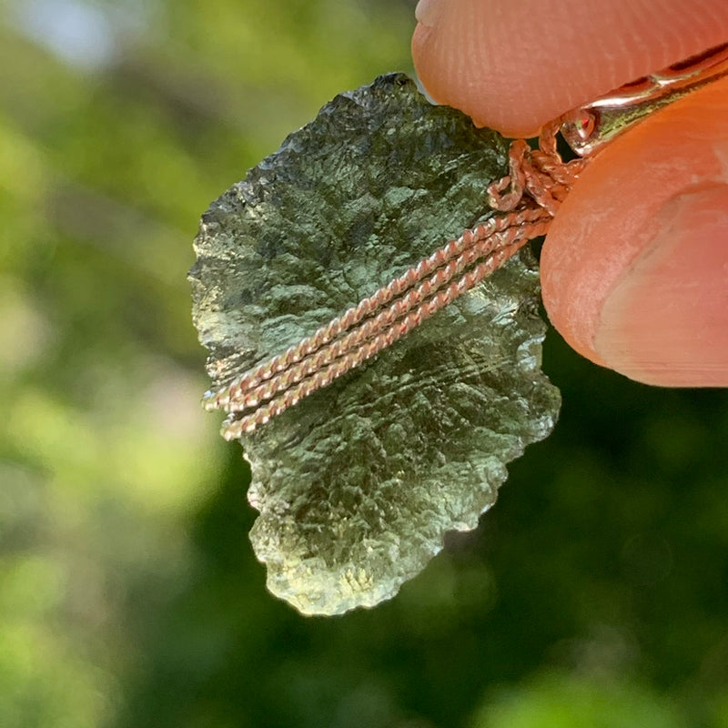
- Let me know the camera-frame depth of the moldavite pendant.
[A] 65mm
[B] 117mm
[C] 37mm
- [A] 65mm
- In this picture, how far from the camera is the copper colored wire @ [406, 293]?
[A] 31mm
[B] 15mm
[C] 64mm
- [C] 64mm
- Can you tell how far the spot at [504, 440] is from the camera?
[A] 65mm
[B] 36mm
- [A] 65mm
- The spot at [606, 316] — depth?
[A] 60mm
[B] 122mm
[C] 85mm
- [A] 60mm
